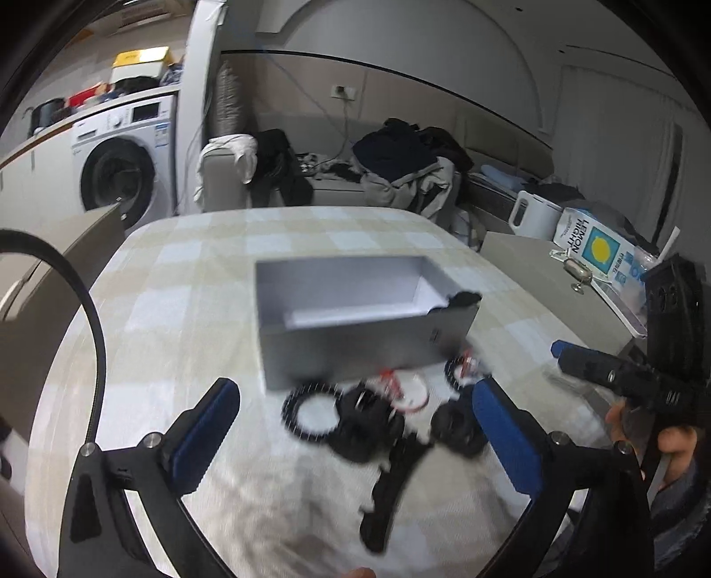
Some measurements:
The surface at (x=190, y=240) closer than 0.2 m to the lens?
No
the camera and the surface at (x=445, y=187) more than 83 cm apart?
Yes
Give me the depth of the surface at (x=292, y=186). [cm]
110.3
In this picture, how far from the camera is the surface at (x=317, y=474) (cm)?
15.2
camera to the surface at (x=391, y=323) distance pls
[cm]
19.5
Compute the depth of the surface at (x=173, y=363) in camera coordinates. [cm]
20.1
